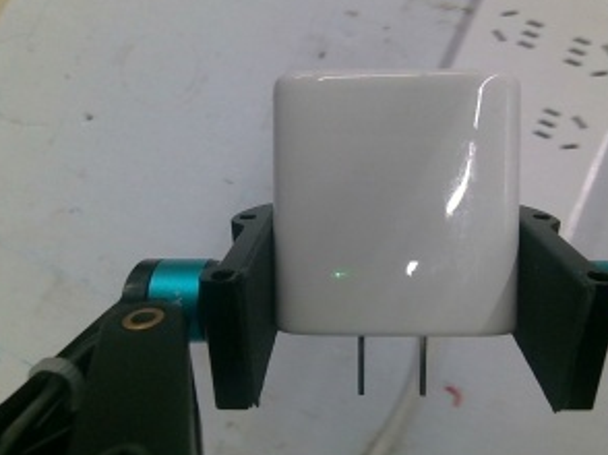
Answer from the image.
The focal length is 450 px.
Would the power strip need a longer hook than the white charger block located at [396, 158] to pull it in to the camera?
yes
If the power strip rolls and bumps the white charger block located at [396, 158], does the white charger block located at [396, 158] get pushed left or right as the camera sees it?
left
Turning the picture a quarter turn clockwise, is the white charger block located at [396, 158] then below or above the power strip?
above
Moving at the same steady speed straight from the camera, which could the gripper reach last, the white charger block located at [396, 158] or the power strip?
the power strip
Rejecting the object shown higher in the frame, which of the power strip or the white charger block located at [396, 158] would be chosen?
the white charger block
